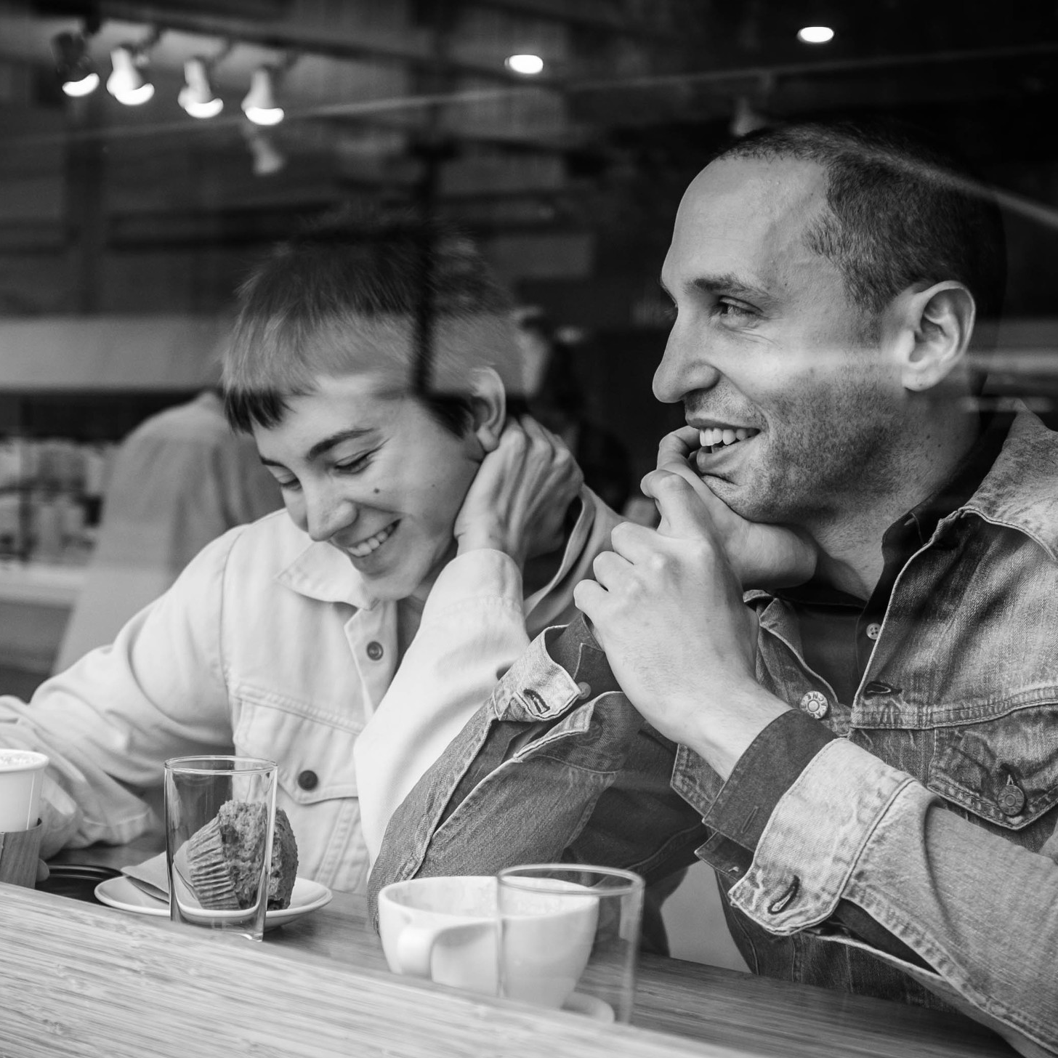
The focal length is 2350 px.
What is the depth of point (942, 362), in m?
1.62
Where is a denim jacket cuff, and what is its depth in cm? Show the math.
Location: (817, 838)
Endpoints: (759, 925), (872, 754)
Span in pixels = sqrt((872 - 759)**2 + (925 - 754)**2) = 205 px
True span ~ 11.8 cm
Depth = focal length * true span / span in pixels = 2350 * 11.8 / 205 = 135.3 cm
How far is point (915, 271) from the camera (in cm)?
159.7
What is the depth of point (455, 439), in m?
1.86
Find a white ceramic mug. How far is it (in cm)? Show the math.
Location: (487, 937)
Endpoints: (378, 919), (588, 955)
Span in pixels = sqrt((588 - 378)**2 + (955 - 919)**2) = 213 px
True span ~ 11.7 cm
Depth = focal length * true span / span in pixels = 2350 * 11.7 / 213 = 129.1 cm
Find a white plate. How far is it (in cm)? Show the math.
Location: (160, 908)
Endpoints: (94, 897), (333, 897)
Span in pixels = 333 - 94 = 239 px
True span ~ 16.2 cm
Depth = focal length * true span / span in pixels = 2350 * 16.2 / 239 = 159.3 cm
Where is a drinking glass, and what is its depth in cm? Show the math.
Location: (202, 812)
Endpoints: (216, 758), (227, 932)
Span in pixels = sqrt((227 - 216)**2 + (932 - 758)**2) = 174 px
True span ~ 10.8 cm
Depth = focal length * true span / span in pixels = 2350 * 10.8 / 174 = 145.9 cm
